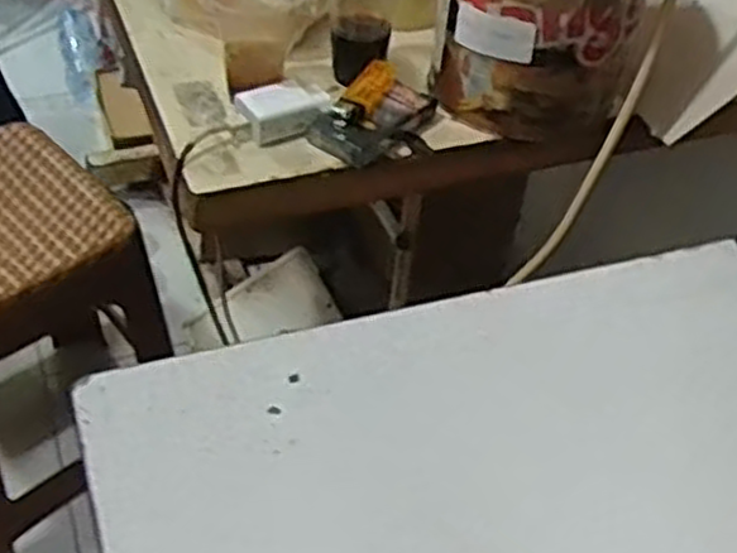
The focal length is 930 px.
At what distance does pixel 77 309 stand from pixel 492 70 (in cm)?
54.2

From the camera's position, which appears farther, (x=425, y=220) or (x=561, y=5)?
(x=425, y=220)

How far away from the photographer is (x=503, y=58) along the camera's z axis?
69.6 centimetres

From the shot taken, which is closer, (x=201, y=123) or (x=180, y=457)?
(x=180, y=457)

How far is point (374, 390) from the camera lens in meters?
0.526

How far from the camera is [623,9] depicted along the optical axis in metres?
0.674

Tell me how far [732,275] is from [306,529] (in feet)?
1.065

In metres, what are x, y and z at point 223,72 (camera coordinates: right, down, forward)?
(-0.117, -0.165, 0.744)

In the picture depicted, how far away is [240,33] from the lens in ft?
2.346

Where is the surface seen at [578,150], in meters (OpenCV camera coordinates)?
(0.165, -0.100, 0.751)

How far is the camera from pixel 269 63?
72.4 cm

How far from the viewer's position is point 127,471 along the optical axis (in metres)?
0.467

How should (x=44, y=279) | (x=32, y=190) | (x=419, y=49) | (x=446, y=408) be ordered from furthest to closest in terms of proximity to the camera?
(x=32, y=190)
(x=44, y=279)
(x=419, y=49)
(x=446, y=408)

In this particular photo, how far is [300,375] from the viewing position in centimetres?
52.1

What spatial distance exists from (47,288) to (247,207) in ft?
1.174

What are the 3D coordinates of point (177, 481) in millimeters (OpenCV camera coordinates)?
(-95, 103, 464)

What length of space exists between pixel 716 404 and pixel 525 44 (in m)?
0.287

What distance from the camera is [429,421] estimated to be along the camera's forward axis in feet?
1.702

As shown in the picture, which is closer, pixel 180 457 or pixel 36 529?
pixel 180 457

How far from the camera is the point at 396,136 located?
708 millimetres

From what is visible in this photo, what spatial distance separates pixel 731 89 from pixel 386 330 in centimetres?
36.4

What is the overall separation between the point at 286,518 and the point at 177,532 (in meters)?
0.053

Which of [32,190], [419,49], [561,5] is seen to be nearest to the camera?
[561,5]
